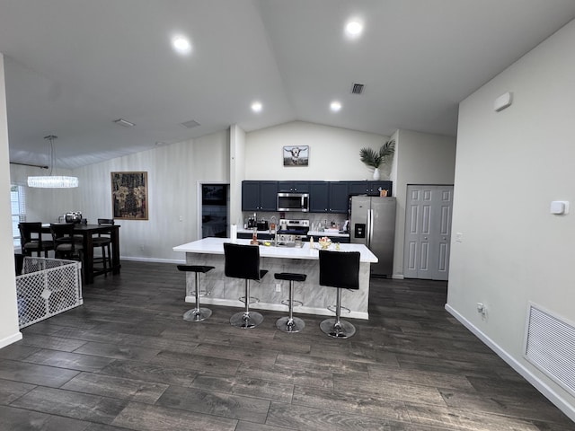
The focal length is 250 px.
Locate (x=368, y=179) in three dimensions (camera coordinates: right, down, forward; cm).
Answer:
(191, -85, 587)

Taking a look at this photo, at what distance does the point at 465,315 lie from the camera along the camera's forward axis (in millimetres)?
3307

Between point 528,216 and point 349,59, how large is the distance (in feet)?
8.41

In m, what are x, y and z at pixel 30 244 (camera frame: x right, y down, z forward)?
(-4.92, 0.56, 4.81)

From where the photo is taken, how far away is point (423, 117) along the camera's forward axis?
4.39 m

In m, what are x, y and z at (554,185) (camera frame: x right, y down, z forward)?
(2.24, -0.25, 2.10)

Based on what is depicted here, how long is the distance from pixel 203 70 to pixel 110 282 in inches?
164

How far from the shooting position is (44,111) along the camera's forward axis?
3.78 metres

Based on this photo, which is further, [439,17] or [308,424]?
[439,17]

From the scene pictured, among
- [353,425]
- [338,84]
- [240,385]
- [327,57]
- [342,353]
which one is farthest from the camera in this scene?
[338,84]

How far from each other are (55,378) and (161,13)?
11.6ft

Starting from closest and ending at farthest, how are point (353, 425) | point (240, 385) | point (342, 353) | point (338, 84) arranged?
point (353, 425)
point (240, 385)
point (342, 353)
point (338, 84)

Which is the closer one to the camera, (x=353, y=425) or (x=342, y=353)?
(x=353, y=425)

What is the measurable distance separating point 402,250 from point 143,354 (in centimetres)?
484

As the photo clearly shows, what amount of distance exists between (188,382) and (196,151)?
17.1ft

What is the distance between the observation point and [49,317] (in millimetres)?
3314

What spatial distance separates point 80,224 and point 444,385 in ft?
21.8

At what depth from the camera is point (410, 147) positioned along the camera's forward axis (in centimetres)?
518

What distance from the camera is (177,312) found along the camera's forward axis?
11.7 feet

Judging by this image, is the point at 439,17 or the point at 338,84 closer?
the point at 439,17

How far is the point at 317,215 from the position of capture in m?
6.08

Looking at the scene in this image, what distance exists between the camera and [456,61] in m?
2.76

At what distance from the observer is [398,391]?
2113mm
